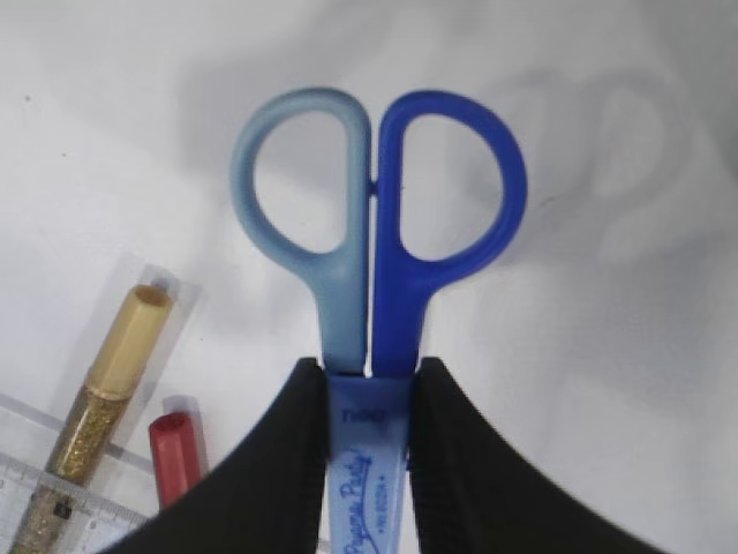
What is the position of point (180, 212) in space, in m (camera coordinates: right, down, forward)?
(-0.052, -0.011, 0.156)

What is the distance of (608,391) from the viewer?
16.2cm

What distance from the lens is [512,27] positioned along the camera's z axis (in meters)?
0.135

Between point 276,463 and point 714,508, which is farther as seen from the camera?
point 714,508

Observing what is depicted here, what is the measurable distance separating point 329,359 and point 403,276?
0.92 inches

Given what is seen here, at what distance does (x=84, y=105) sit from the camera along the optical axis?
14.9 centimetres

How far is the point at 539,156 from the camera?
0.144 metres

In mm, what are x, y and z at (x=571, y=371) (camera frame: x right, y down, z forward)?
(57, 33, 161)

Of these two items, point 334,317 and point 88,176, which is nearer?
point 334,317

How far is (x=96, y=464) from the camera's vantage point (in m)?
0.174

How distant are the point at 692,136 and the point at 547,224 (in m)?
0.039

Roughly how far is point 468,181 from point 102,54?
3.89 inches

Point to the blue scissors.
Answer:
(371, 231)

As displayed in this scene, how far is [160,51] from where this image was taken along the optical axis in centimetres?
14.3

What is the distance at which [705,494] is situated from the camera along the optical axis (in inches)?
6.66

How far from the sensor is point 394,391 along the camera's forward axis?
0.111 m

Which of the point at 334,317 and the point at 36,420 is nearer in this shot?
the point at 334,317

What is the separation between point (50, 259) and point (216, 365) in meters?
0.056

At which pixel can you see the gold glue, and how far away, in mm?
(110, 382), 160 mm
